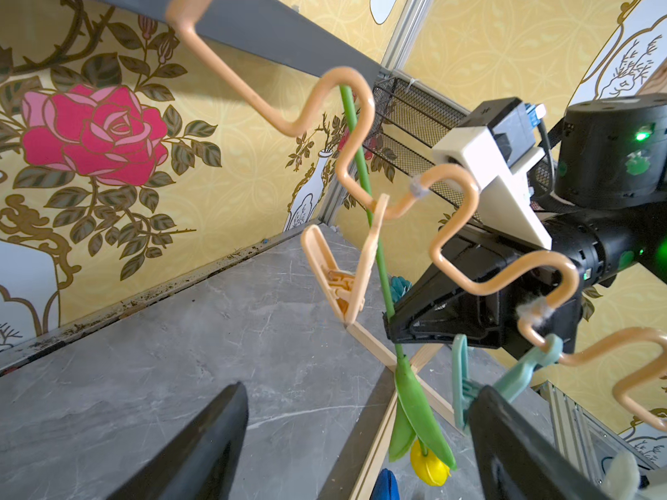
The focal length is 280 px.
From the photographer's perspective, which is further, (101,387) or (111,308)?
(111,308)

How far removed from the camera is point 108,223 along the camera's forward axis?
0.362 m

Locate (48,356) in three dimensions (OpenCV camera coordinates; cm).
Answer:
(-32.5, 11.5, 35.0)

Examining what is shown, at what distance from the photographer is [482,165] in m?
0.115

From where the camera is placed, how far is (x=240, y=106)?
41.3 centimetres

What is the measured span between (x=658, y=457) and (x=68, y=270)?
1.212 m

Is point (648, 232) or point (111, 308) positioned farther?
point (111, 308)

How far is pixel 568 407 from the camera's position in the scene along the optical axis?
649 mm

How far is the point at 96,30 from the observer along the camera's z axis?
253 millimetres

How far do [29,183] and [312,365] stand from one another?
1.283 feet

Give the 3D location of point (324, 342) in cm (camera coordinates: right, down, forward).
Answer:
(-1.4, 15.5, 51.1)

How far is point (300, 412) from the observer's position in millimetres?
407

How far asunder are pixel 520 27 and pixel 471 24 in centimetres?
9.4

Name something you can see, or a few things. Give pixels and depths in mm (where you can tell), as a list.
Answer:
- teal clothespin [462,389]: 126 mm
- peach clothespin [341,276]

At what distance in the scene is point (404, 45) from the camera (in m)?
0.614

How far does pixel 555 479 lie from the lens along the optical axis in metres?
0.056

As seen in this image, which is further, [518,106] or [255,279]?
[255,279]

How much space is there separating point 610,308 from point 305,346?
66.8 cm
